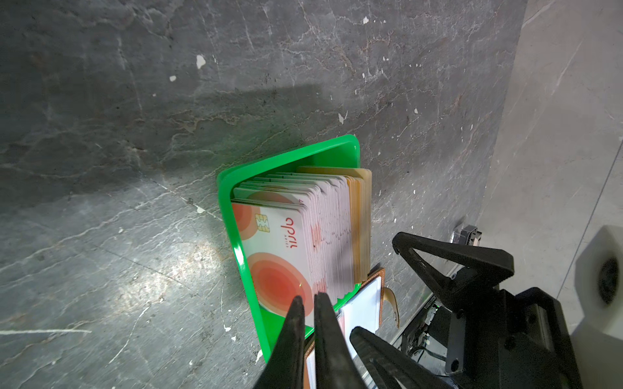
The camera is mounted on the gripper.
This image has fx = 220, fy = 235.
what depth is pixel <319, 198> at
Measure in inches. 5 inches or so.
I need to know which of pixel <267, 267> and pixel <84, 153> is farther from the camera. pixel <267, 267>
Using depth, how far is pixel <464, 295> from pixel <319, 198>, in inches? Roughly 6 inches in a straight line.
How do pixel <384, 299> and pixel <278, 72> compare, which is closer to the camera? Going with pixel <278, 72>.
